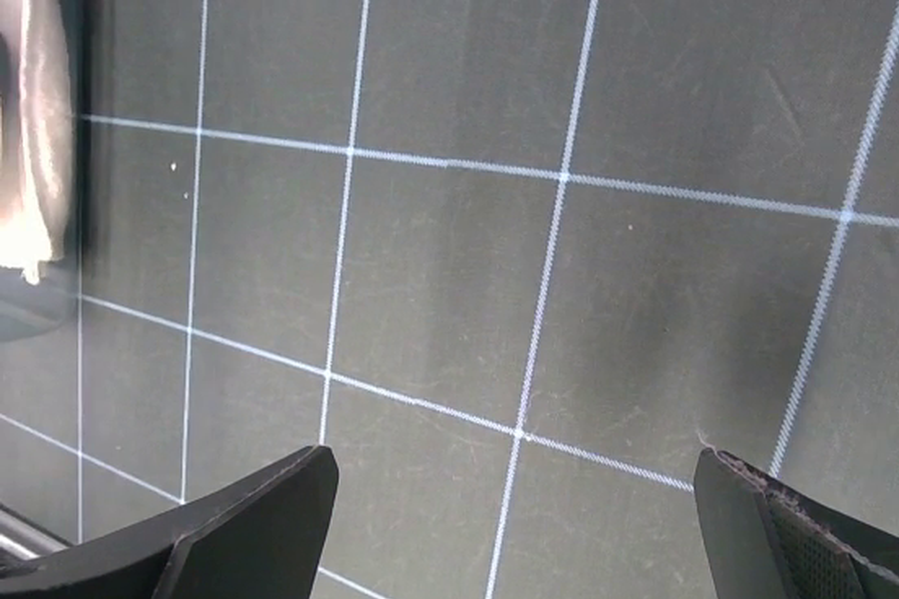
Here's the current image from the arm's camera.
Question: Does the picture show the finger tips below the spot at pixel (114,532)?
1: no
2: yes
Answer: 1

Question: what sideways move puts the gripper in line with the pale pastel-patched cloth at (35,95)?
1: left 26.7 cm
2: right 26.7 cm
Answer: 1

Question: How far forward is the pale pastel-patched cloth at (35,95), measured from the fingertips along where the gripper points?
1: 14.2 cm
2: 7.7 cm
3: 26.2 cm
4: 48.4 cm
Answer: 3

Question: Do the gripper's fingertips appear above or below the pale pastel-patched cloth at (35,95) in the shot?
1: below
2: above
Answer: 1

